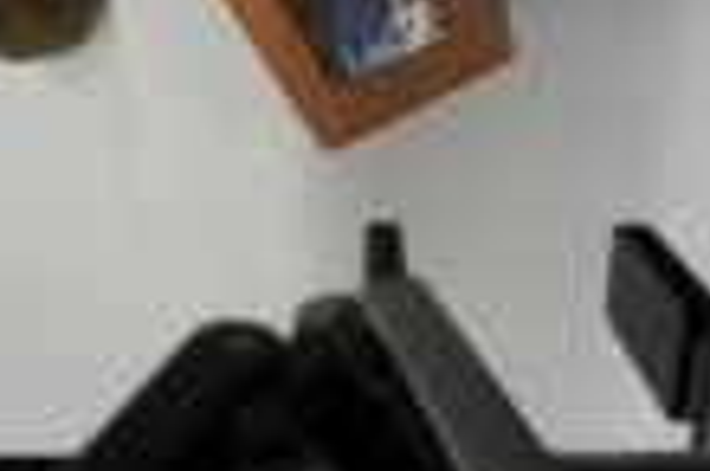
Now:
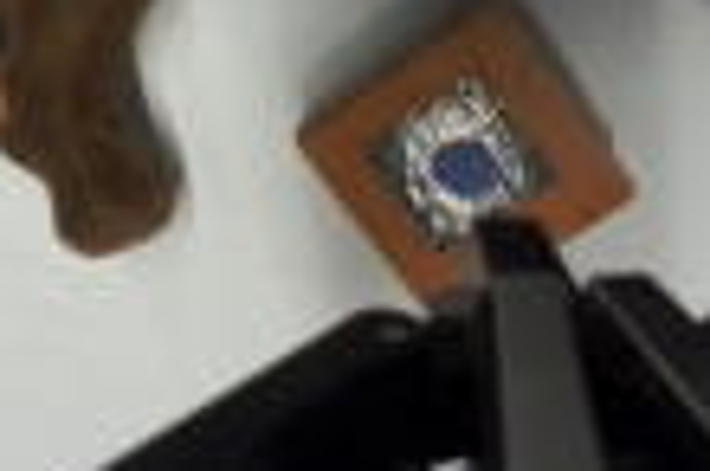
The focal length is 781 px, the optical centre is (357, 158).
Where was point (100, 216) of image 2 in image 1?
[18, 23]
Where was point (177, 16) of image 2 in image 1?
out of view
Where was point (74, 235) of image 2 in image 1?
out of view
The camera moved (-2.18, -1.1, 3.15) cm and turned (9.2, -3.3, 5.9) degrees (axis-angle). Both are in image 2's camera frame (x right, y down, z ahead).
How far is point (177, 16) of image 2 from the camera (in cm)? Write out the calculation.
Same point in image 1: out of view, so can't triangulate
Depth ~ 30.7 cm
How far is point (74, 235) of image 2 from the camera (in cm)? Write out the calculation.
Same point in image 1: out of view, so can't triangulate
Depth ~ 27.5 cm
